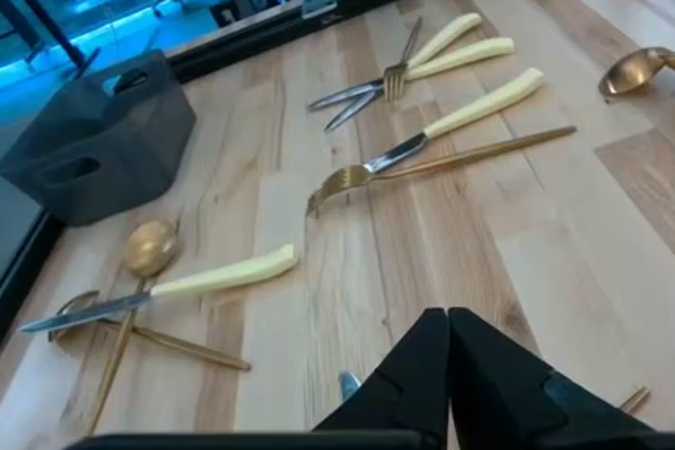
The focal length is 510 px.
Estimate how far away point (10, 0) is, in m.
3.865
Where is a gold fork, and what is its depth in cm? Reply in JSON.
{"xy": [353, 177], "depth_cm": 39.9}
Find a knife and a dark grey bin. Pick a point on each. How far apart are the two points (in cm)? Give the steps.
Knife: pixel (255, 269), depth ≈ 36.4 cm
Dark grey bin: pixel (90, 161), depth ≈ 49.1 cm
Difference in the image plane ≈ 22.0 cm
Depth difference = 49.1 - 36.4 = 12.7 cm
Distance = √(difference in the image plane² + depth difference²) = √(22.0² + 12.7²) = 25.4 cm
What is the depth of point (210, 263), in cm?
40.4
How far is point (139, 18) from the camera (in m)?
4.079
